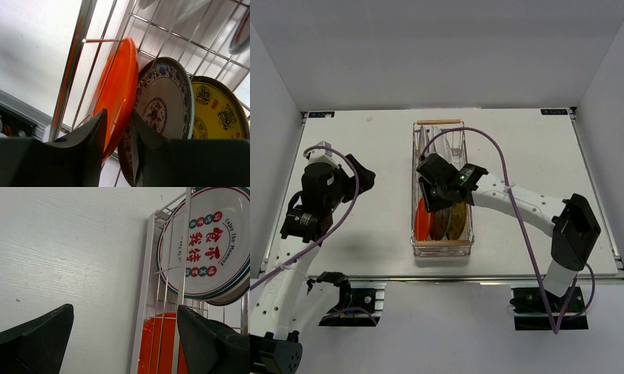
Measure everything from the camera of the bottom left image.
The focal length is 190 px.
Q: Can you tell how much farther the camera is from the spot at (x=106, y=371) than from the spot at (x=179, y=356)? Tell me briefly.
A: Depth difference is 0.091 m.
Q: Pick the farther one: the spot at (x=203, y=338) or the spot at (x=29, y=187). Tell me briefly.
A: It's the spot at (x=29, y=187).
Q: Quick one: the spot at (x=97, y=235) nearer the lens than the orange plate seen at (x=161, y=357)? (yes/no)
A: No
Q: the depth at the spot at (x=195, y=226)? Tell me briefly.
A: 0.351 m or so.
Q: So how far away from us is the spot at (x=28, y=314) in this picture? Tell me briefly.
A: About 0.310 m.
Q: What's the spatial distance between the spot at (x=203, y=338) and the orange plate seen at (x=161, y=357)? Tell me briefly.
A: Looks like 0.254 m.
